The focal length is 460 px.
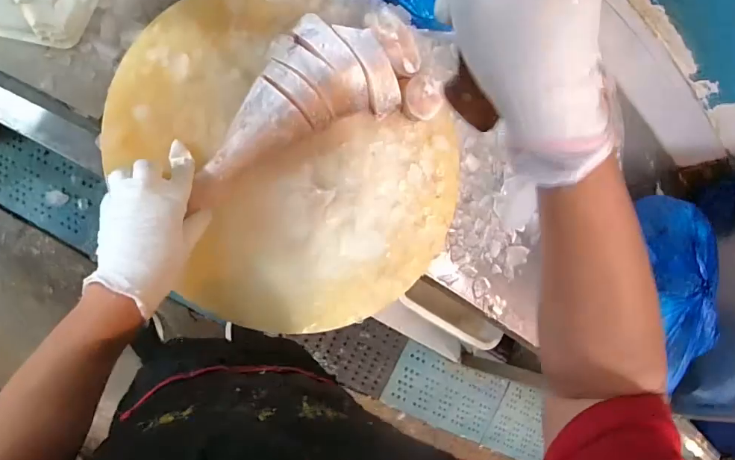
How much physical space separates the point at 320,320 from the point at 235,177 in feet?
0.56

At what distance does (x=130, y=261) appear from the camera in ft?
1.04

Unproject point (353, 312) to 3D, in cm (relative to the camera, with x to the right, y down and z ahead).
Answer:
(-1.4, 8.7, 48.7)

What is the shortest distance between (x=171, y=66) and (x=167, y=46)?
0.03 m

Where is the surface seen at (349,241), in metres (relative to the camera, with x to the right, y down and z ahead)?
(-0.019, 0.012, 0.489)

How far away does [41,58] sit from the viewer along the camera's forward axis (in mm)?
398

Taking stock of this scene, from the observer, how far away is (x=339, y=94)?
464 millimetres

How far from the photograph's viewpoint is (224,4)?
0.45 meters

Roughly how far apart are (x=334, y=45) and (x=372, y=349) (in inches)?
38.92

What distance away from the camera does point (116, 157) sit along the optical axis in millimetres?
398

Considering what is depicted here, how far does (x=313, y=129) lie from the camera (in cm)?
45.9

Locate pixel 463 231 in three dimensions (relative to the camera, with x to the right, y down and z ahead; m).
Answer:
(0.127, 0.001, 0.593)

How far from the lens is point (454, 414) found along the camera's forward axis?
1.41 meters

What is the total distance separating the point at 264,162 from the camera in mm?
448

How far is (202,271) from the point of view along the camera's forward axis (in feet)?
1.40

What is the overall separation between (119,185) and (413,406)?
1.21 metres
